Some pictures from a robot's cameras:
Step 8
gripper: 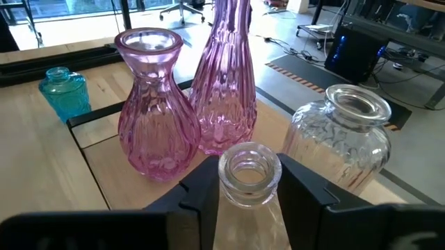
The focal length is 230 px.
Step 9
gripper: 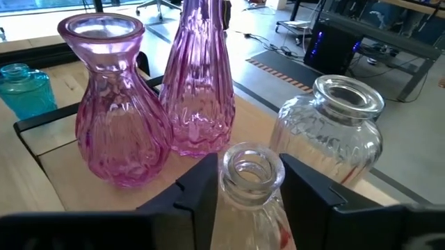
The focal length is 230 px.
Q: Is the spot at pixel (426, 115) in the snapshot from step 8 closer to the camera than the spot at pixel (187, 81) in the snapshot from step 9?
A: No
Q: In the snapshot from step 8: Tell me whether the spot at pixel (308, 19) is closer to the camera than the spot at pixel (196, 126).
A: No
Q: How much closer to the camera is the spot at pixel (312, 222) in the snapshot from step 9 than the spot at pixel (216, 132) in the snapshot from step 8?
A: 0.4 feet
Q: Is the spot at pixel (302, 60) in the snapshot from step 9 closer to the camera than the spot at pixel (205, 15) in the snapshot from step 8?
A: Yes
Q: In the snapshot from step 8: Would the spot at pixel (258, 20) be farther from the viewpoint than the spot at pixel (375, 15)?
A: Yes
